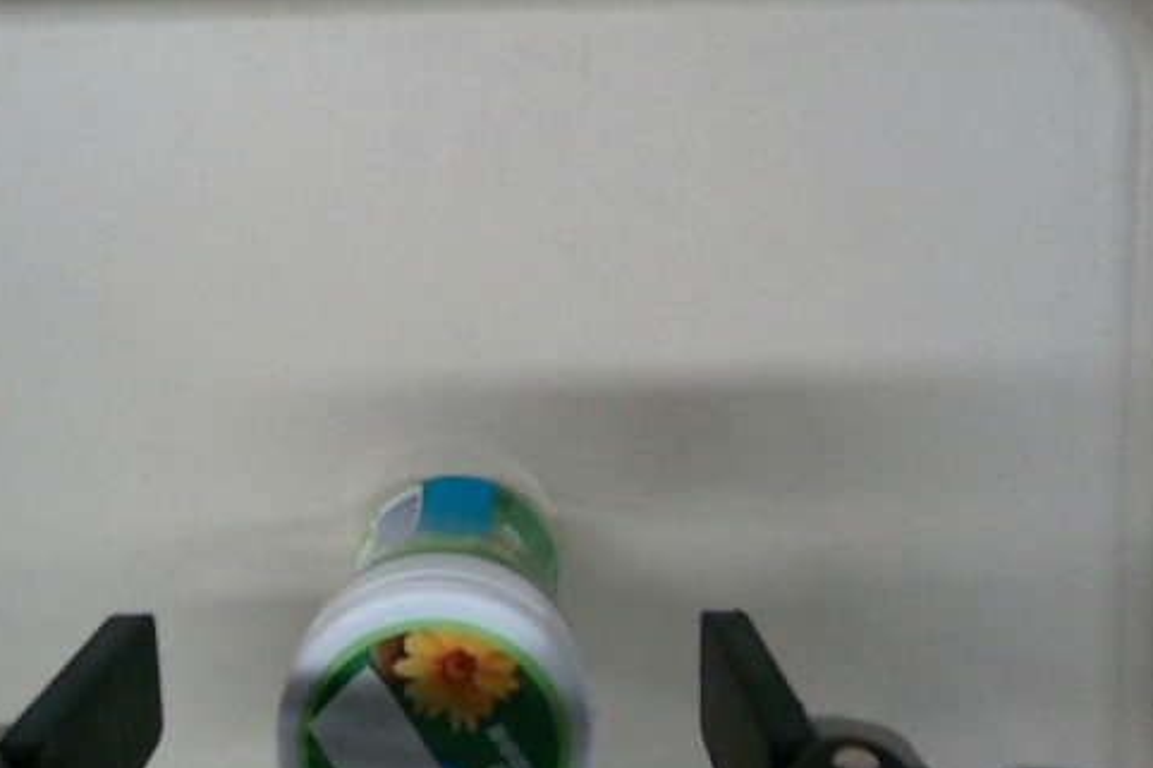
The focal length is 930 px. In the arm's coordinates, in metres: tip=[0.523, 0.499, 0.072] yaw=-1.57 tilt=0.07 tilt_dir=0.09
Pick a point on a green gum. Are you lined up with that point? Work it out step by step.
Green gum: at (438, 723)
Where the gripper would land: (434, 619)
Error right in the picture ≈ 0.000 m
Error up in the picture ≈ -0.017 m
Picture right, in the arm's axes = (cos(yaw), sin(yaw)) = (cos(-1.57), sin(-1.57)) = (0.001, -1.000)
Picture up, in the arm's axes = (-sin(yaw), cos(yaw)) = (1.000, 0.001)
Move = error right · picture right + error up · picture up = 0.000 · (0.001, -1.000) + (-0.017) · (1.000, 0.001) = (-0.017, 0.000) m
Goal = tip + move = (0.523, 0.499) + (-0.017, 0.000) = (0.506, 0.499) m
Distance to move = √((-0.017)² + 0.000²) = 0.017 m
Lined up (within 0.02 m)? 0.017 < 0.02, so yes
